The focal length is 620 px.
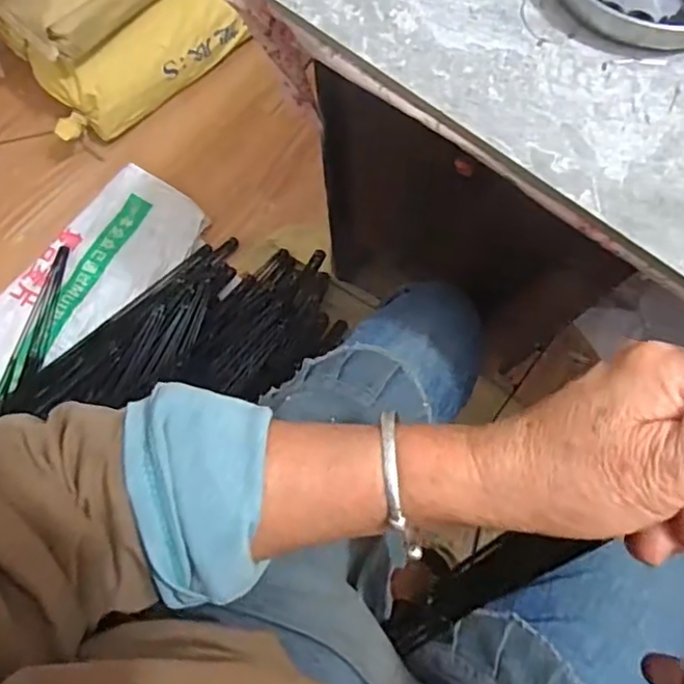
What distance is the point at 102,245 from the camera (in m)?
1.184

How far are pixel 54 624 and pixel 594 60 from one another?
39.6cm

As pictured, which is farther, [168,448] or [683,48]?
[683,48]

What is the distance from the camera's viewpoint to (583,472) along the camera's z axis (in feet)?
0.774

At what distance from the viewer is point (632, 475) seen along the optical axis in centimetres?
22.8

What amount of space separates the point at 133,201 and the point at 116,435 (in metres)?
1.018

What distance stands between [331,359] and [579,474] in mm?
348

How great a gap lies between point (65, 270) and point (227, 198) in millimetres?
333

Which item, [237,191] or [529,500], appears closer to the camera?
[529,500]

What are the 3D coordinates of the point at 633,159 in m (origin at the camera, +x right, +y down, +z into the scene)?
(0.170, -0.108, 0.354)

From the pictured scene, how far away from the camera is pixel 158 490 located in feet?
0.871

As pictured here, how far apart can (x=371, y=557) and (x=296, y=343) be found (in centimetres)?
52.6

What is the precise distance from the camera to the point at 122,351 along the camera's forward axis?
103.2cm

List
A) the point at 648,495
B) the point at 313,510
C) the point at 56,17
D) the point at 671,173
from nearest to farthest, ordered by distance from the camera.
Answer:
the point at 648,495
the point at 313,510
the point at 671,173
the point at 56,17

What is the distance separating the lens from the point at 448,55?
37.3 centimetres

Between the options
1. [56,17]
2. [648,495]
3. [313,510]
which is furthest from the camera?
[56,17]

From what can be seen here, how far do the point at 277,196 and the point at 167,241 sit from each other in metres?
0.228

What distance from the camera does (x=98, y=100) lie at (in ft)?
3.708

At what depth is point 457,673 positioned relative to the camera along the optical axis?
1.585ft

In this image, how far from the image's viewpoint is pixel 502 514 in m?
0.251

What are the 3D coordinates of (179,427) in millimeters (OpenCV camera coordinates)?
(-71, 35, 278)

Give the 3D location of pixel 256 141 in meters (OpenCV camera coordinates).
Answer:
(-0.174, -0.408, 1.212)

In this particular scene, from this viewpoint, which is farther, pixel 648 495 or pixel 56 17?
pixel 56 17
